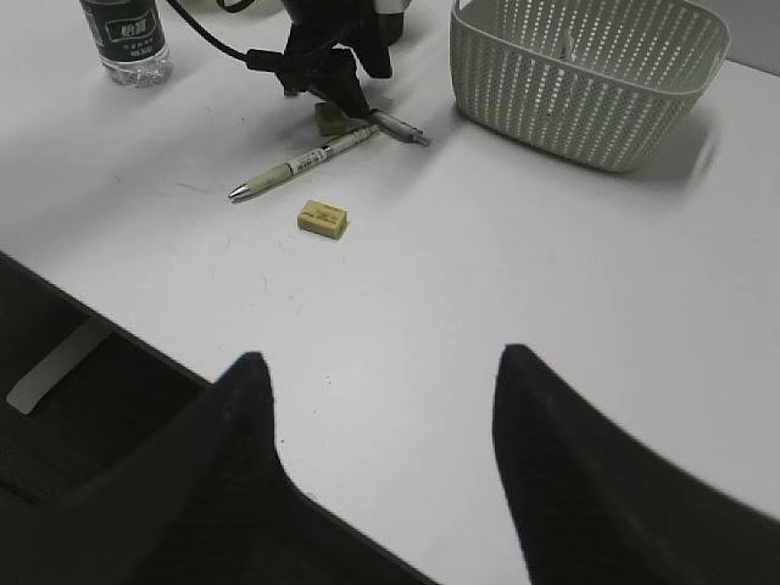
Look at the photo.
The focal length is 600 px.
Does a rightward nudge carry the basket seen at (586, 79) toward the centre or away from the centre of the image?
away from the centre
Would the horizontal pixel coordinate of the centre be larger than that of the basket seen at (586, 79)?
no
